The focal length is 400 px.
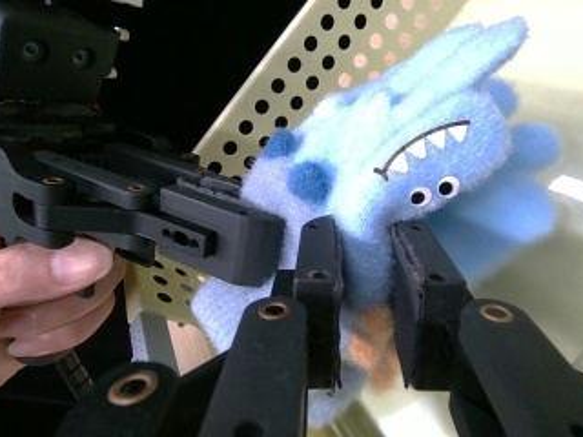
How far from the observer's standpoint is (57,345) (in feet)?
0.611

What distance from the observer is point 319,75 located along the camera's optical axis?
233mm

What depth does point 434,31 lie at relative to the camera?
249mm

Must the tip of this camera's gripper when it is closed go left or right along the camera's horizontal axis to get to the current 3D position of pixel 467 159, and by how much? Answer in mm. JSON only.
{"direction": "right", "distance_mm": 32}

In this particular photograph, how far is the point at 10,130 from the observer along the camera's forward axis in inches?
5.67

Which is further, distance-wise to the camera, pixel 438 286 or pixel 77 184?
pixel 77 184

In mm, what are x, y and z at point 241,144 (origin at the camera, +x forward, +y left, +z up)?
(235, 29, 43)

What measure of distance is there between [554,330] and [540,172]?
0.229 ft

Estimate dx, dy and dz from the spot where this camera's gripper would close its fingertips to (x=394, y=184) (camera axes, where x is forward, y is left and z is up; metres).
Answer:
(0.000, -0.012, 0.018)

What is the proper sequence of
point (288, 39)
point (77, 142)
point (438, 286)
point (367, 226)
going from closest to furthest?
point (438, 286), point (367, 226), point (77, 142), point (288, 39)

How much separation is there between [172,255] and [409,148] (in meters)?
0.080

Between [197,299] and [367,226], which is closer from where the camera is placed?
[367,226]

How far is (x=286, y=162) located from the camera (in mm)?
129

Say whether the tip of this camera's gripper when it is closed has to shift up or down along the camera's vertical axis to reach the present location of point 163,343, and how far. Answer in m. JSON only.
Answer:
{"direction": "down", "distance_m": 0.047}

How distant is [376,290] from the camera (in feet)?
0.335

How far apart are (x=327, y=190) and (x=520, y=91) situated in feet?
0.456

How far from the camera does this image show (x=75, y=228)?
12.3 centimetres

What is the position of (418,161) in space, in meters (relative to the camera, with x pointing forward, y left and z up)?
(0.110, -0.036, 0.016)

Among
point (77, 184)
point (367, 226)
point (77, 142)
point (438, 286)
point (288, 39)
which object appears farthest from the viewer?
point (288, 39)

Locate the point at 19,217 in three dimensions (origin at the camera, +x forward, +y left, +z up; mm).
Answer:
(126, 83, 0)

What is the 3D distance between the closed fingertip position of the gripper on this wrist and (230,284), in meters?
0.041

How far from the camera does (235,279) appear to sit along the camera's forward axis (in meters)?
0.120

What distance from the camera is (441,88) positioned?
0.363 feet

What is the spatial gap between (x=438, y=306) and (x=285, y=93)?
185 millimetres

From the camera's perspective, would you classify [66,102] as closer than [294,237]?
No

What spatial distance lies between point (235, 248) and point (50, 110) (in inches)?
4.20

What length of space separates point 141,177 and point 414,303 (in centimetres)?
13.0
